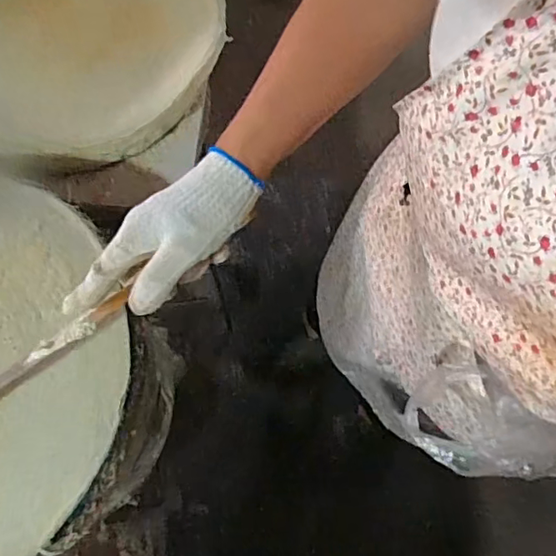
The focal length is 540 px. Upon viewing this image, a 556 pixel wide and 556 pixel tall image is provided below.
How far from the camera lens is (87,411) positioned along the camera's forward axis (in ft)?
1.51

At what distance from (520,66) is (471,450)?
9.30 inches

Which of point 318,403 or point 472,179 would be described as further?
point 318,403

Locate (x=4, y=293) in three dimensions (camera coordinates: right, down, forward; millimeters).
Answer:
(-248, 14, 478)

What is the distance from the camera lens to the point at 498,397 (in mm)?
383

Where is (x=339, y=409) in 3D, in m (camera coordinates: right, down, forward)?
(0.142, 0.306, 1.308)

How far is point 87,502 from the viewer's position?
449mm

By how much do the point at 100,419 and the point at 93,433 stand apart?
1.2cm

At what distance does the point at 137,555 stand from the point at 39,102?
0.71 m

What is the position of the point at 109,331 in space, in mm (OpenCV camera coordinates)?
(-148, 47, 472)

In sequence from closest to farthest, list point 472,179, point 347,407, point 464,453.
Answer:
point 472,179 → point 464,453 → point 347,407

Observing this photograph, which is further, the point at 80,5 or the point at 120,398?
the point at 80,5

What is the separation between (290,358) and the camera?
1.34 metres

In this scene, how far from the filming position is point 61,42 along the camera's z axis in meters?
0.70

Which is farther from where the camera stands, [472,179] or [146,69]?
[146,69]

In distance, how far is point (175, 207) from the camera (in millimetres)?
391

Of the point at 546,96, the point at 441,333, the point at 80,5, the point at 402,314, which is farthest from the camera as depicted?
the point at 80,5

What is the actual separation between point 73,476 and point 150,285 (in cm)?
17.6

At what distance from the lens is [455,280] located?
13.77 inches

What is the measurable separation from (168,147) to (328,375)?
2.588 feet

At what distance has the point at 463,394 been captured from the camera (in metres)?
0.44

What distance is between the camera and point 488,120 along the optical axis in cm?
24.0

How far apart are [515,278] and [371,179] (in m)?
0.45
